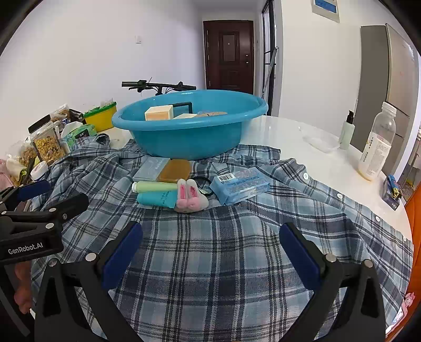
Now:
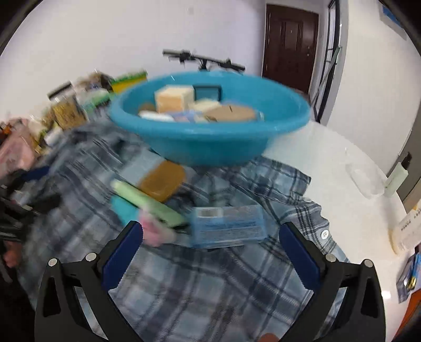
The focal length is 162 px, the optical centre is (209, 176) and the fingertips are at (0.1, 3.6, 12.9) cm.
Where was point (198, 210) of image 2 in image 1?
[217, 177]
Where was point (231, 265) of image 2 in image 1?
[255, 209]
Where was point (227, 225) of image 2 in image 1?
[241, 181]
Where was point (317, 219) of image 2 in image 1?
[296, 165]
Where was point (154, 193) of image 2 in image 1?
[174, 180]
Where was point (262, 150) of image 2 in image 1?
[239, 139]
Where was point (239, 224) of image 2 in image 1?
[249, 179]
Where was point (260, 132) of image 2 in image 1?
[239, 118]
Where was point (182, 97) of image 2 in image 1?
[168, 112]
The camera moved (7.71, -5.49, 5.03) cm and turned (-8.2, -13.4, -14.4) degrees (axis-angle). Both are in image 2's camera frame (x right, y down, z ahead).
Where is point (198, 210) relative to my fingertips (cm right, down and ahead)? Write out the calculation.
In image 1: (217, 177)
Lens distortion: small
Corrected for the turn = (217, 177) rotated by (8.2, 13.4, 14.4) degrees = (259, 160)
Parallax in x = 259 - 198 = 61 px
Pixels from centre = 259 - 209 = 50 px
Depth = (focal length * move right - pixels from centre * move ahead) / parallax = (162 * 7.71 - 50 * 5.03) / 61 = (1249.02 - 251.5) / 61 = 997.52 / 61 = 16.4 cm
Right of the camera = (x - centre x) * depth / focal length = (198 - 209) * 16.4 / 162 = -1.1 cm
Down from the camera = (y - centre y) * depth / focal length = (210 - 176) * 16.4 / 162 = 3.4 cm
From the fingertips = (right, down, depth) - fingertips = (-1.1, 3.4, 16.4) - (0.1, 3.6, 12.9) = (-1.2, -0.2, 3.5) cm
Is that point where the fingertips would close? no
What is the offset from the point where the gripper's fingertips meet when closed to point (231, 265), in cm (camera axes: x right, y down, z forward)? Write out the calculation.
In image 1: (255, 209)
Lens distortion: too large to triangulate
Depth by eye ~ 14.4 cm
Right of the camera ~ 2.2 cm
Down from the camera ~ 9.0 cm
From the fingertips = (right, down, depth) - fingertips = (2.2, 9.0, 14.4) - (0.1, 3.6, 12.9) = (2.1, 5.4, 1.5) cm
Is that point where the fingertips would close? no
